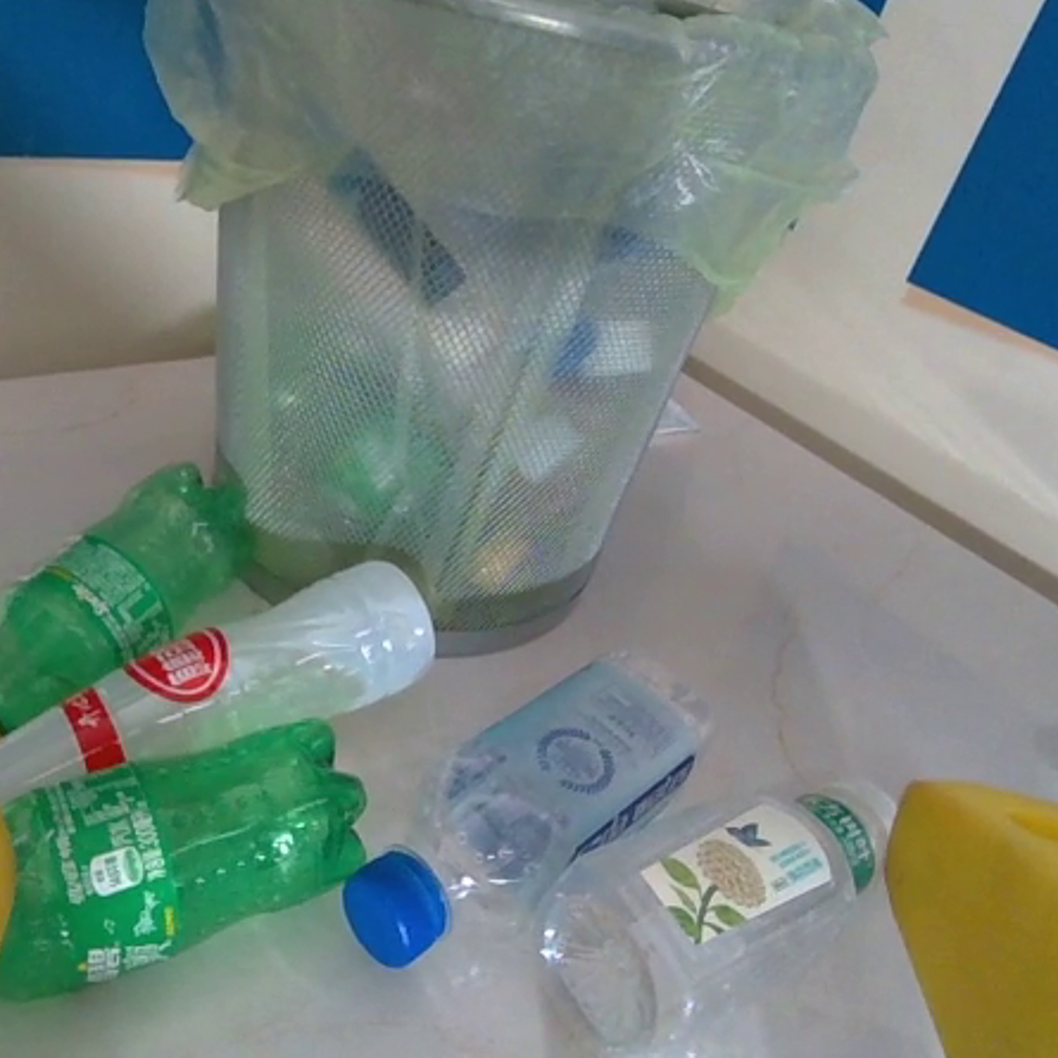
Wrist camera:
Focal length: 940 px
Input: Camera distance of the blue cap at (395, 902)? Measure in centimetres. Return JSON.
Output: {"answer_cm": 29}
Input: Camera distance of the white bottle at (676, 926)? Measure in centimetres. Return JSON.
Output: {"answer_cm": 28}
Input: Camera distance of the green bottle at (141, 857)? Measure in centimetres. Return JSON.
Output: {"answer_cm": 27}
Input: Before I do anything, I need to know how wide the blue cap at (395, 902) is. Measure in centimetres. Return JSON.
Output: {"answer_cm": 3}
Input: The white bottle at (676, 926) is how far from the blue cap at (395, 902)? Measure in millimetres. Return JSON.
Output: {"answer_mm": 84}
